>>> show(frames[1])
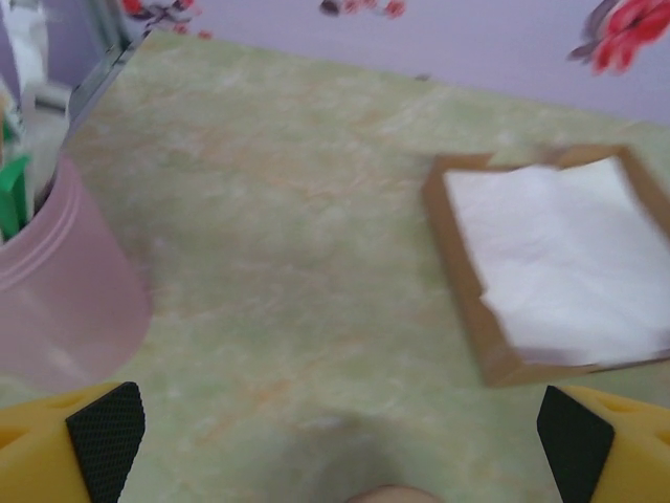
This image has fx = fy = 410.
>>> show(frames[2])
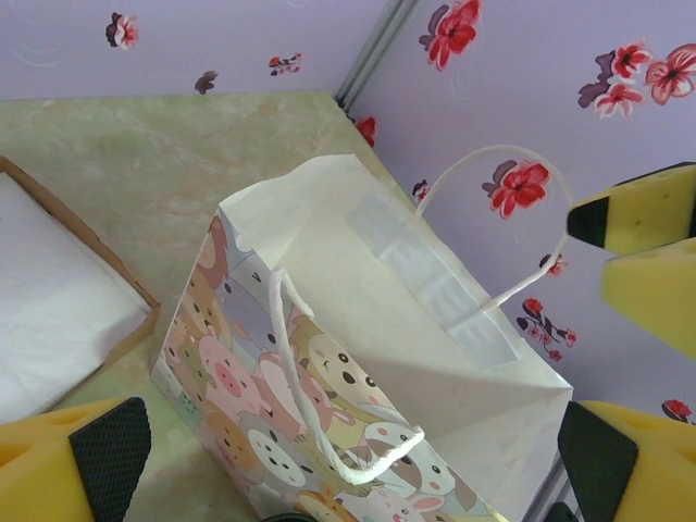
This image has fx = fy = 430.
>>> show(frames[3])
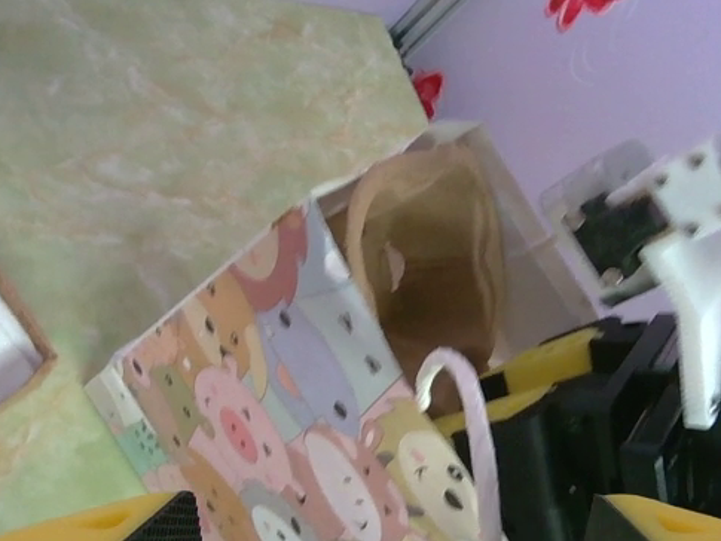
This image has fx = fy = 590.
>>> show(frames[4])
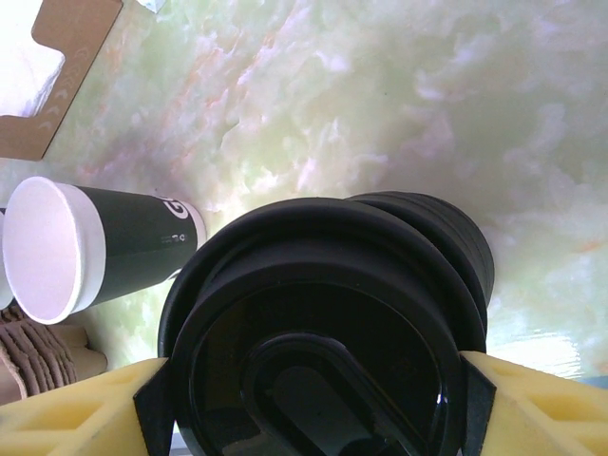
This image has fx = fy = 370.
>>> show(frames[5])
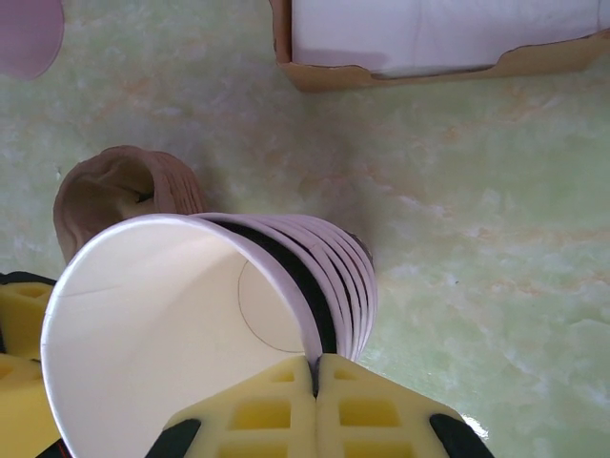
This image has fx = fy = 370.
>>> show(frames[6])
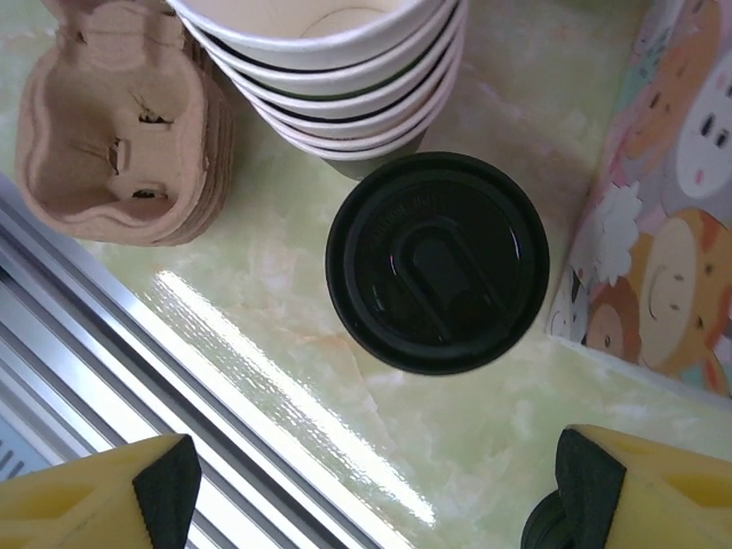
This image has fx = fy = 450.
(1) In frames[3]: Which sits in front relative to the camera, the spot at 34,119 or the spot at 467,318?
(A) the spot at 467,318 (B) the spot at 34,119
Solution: A
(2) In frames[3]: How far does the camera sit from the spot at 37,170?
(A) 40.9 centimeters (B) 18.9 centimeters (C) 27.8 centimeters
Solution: A
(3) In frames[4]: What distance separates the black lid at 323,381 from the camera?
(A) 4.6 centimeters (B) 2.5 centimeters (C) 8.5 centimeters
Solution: C
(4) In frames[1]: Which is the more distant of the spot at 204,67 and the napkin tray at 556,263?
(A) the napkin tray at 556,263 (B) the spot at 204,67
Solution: B
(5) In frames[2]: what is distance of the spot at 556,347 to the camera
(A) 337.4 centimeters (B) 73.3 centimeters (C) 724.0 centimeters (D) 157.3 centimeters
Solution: B
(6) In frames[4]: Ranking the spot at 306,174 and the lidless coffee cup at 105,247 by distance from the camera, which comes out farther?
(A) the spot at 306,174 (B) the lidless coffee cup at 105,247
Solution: A
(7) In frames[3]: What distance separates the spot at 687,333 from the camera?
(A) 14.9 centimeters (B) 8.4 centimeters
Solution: A
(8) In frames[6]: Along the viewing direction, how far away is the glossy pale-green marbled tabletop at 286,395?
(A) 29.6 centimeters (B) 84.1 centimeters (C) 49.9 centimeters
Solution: A
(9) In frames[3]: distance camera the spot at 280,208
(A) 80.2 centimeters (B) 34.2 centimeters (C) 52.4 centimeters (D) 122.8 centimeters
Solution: C
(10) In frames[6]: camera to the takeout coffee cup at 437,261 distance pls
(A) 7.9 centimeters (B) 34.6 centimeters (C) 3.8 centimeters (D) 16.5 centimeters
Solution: D
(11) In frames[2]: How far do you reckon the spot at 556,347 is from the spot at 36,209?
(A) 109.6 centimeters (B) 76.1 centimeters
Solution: B
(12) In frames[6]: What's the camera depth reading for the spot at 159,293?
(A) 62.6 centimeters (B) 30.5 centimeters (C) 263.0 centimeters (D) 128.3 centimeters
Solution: B
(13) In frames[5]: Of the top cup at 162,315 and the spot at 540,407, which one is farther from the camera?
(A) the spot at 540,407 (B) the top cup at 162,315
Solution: A
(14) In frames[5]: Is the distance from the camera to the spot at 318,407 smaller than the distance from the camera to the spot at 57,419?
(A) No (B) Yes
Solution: B
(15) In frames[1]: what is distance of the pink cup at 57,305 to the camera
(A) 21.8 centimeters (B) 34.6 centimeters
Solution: A
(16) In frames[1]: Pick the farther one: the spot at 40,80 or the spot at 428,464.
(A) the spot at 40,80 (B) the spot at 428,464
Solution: B
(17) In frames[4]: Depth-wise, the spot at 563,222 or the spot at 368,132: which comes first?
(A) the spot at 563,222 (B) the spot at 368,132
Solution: A
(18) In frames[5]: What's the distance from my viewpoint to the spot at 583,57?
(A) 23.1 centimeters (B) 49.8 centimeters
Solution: A
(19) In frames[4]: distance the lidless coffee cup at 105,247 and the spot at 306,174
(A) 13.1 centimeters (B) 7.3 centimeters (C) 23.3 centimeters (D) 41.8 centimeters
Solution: A
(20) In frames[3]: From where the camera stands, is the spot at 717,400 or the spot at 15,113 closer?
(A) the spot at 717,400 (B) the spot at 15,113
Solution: A
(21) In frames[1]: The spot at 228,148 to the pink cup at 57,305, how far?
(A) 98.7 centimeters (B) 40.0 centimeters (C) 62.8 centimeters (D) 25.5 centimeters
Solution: D
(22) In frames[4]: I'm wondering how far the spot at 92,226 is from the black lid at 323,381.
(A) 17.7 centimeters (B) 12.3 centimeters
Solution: A
